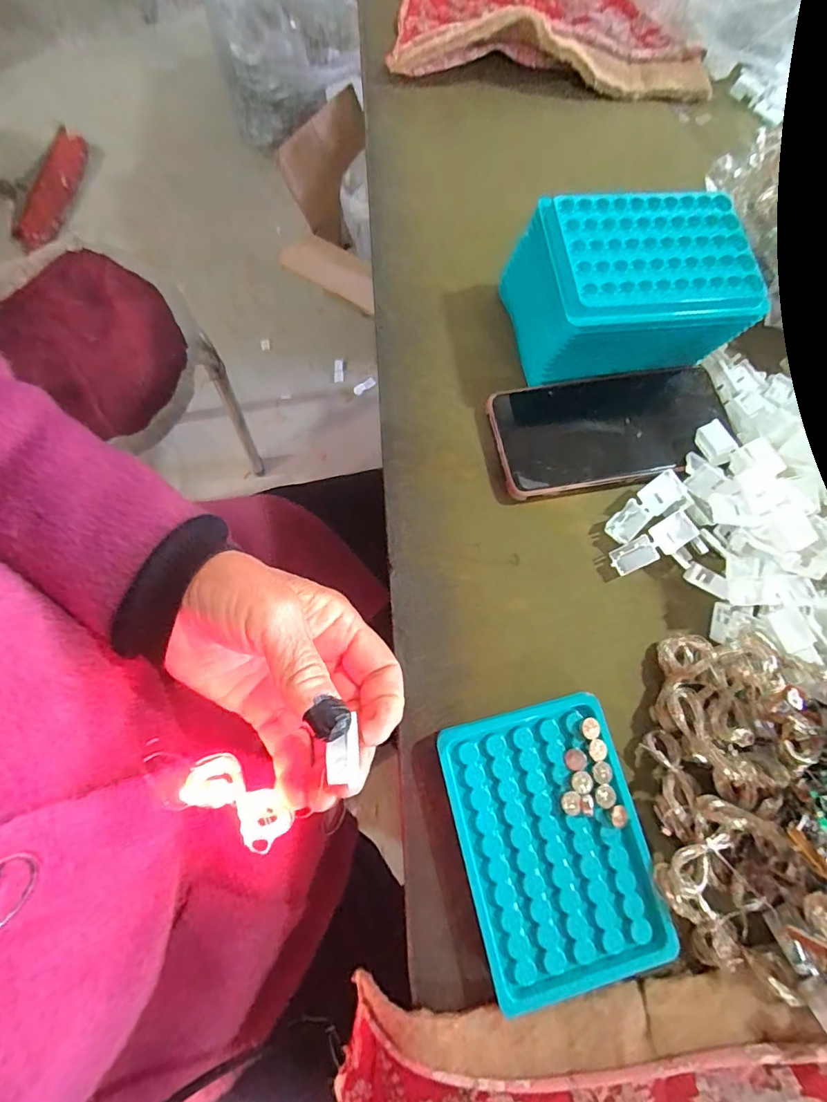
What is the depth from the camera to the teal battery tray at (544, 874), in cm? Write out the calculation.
Edge pixels: (503, 714), (594, 991)
Real size across the view ≈ 15.5 cm
Size in pixels = √((594 - 503)² + (991 - 714)²) = 292 px
Focal length ≈ 500 px
Depth = focal length · real size / size in pixels = 500 · 15.5 / 292 = 26.5 cm
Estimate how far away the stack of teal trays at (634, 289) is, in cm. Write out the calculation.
Edge pixels: (499, 292), (769, 292)
Real size across the view ≈ 18.3 cm
Size in pixels = 769 - 499 = 270 px
Depth = focal length · real size / size in pixels = 500 · 18.3 / 270 = 33.9 cm
